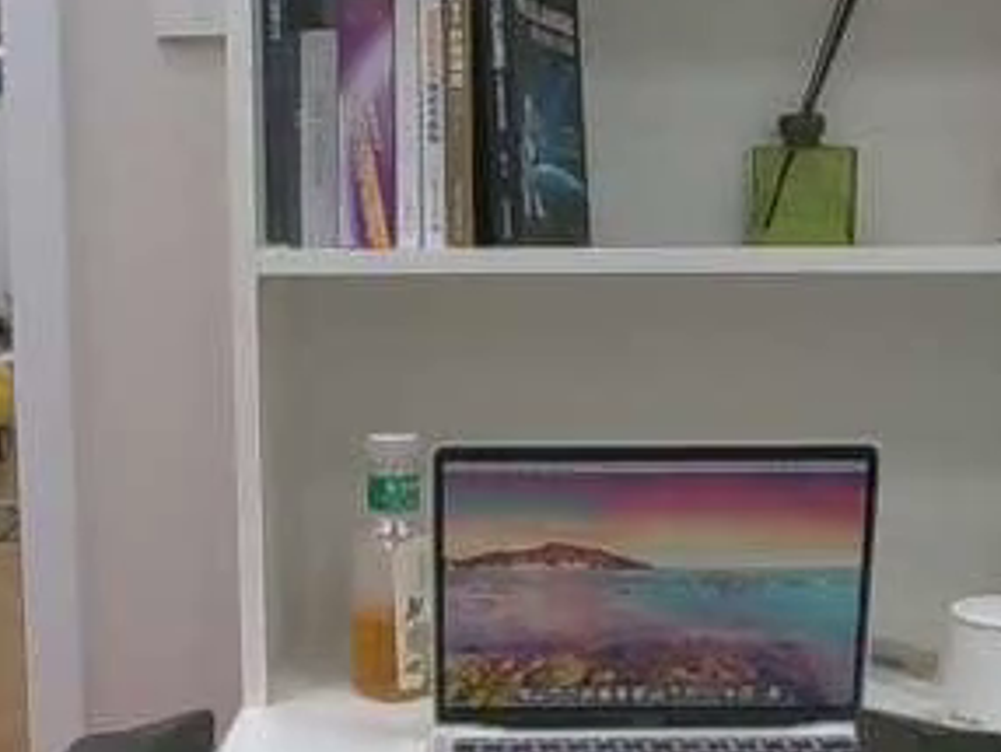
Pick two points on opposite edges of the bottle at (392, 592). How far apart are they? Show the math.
Real size ≈ 20.3 cm
Edge pixels: (392, 435), (392, 701)
Size in the image = 701 - 435 = 266 px
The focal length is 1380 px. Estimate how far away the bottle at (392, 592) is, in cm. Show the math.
Depth = focal length · real size / size in the image = 1380 · 20.3 / 266 = 105.3 cm
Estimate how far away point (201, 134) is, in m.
1.241
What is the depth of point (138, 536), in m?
1.285
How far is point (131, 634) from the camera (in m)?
1.295
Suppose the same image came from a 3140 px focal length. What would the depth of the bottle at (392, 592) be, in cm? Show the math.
Depth = focal length · real size / size in the image = 3140 · 20.3 / 266 = 239.6 cm
